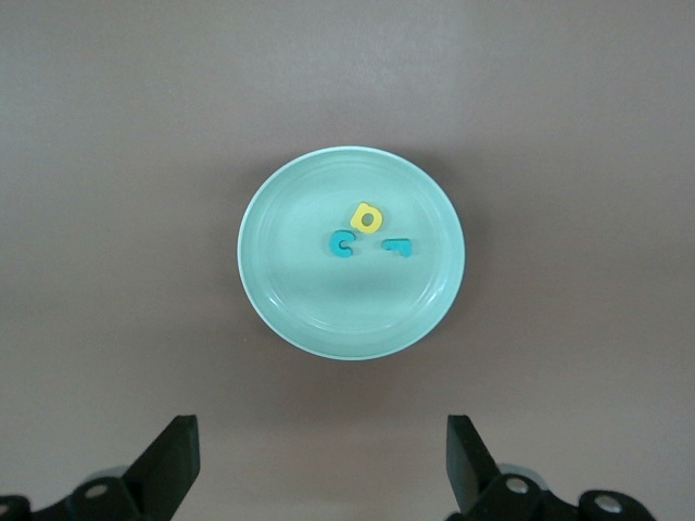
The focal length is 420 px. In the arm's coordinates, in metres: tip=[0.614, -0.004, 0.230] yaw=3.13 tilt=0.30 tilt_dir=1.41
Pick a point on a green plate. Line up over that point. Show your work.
Green plate: at (325, 304)
Going straight down, the gripper lands at: (350, 240)
Gap right in the image ≈ -0.025 m
Gap up in the image ≈ -0.065 m
Image right, in the arm's axes = (cos(yaw), sin(yaw)) = (cos(3.13), sin(3.13)) = (-1.000, 0.012)
Image up, in the arm's axes = (-sin(yaw), cos(yaw)) = (-0.012, -1.000)
Move = gap right · image right + gap up · image up = -0.025 · (-1.000, 0.012) + (-0.065) · (-0.012, -1.000) = (0.026, 0.065) m
Target = tip + move = (0.614, -0.004) + (0.026, 0.065) = (0.640, 0.061) m
Distance to move = √(0.026² + 0.065²) = 0.070 m
Lined up already (within 0.02 m)? 0.070 ≥ 0.02, so no
